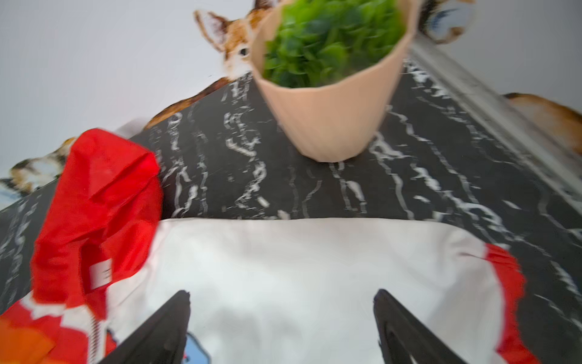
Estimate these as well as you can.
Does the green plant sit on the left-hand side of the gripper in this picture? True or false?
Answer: false
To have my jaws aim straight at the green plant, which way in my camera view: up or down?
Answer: up
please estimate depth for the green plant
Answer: 17.0 centimeters
